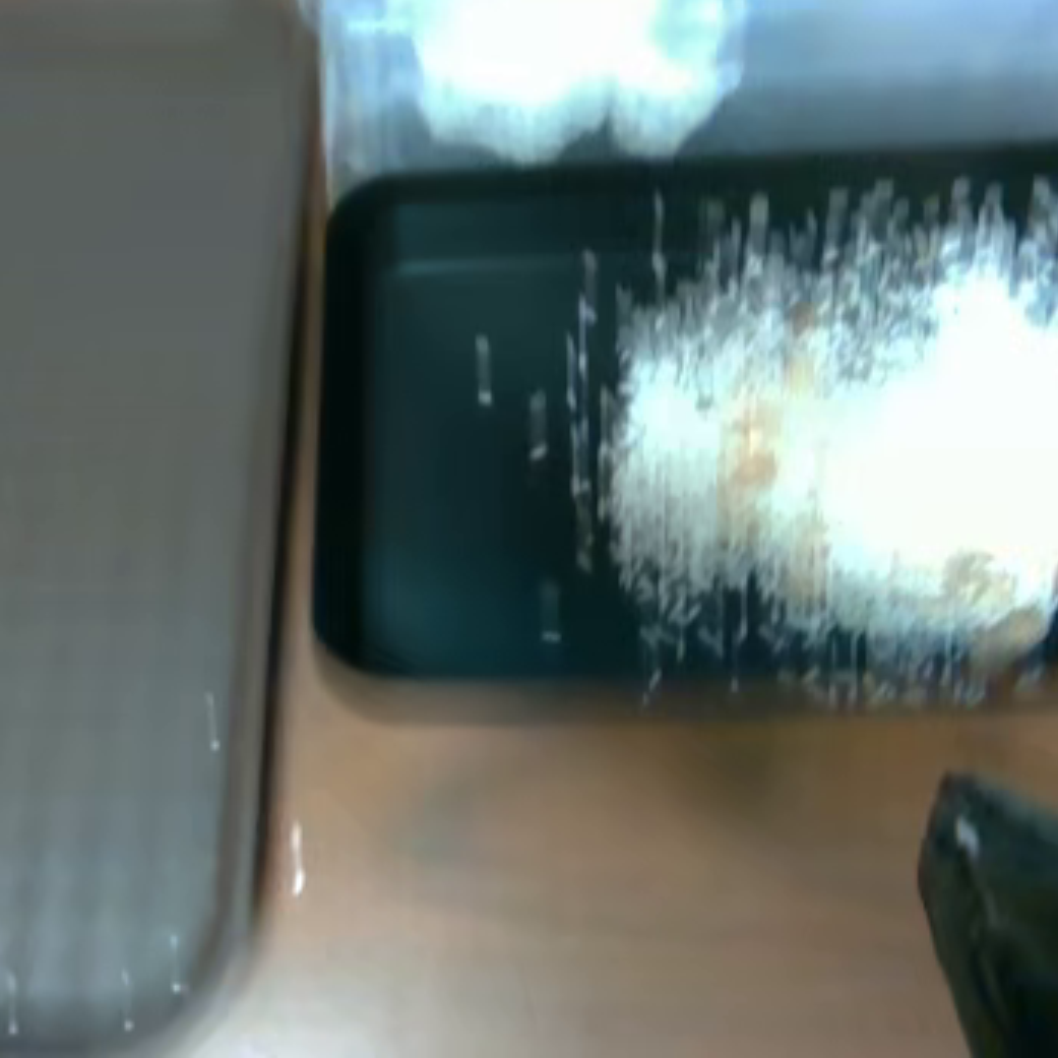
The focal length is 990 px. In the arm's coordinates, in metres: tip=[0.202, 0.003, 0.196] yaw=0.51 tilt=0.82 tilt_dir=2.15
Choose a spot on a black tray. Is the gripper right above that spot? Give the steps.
Black tray: at (455, 245)
Going straight down, the gripper lands at: (470, 897)
Offset right in the picture ≈ -0.002 m
Offset up in the picture ≈ 0.222 m
Picture right, in the arm's axes = (cos(yaw), sin(yaw)) = (cos(0.51), sin(0.51)) = (0.873, 0.488)
Picture up, in the arm's axes = (-sin(yaw), cos(yaw)) = (-0.488, 0.873)
Move = offset right · picture right + offset up · picture up = -0.002 · (0.873, 0.488) + 0.222 · (-0.488, 0.873) = (-0.110, 0.193) m
Target = tip + move = (0.202, 0.003) + (-0.110, 0.193) = (0.092, 0.196) m
Length of the move = √((-0.110)² + 0.193²) = 0.222 m
Lined up (within 0.02 m)? 0.222 ≥ 0.02, so no
